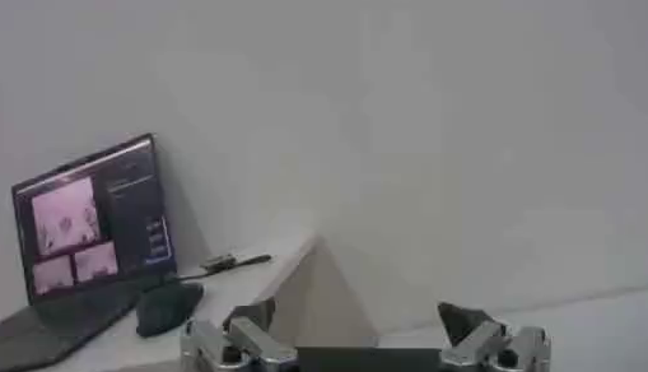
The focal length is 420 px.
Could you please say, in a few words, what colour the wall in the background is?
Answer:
Plain white or light grey
For this image, determine the depth of the laptop at pixel (85,226). Answer in centimetres. Number only.
Answer:
81.3
distance from camera to the surface at (172,350) (centimetres)? Number only.
Answer:
41.4
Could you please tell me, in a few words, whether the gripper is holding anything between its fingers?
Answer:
No, it is empty
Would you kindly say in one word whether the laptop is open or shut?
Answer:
Open
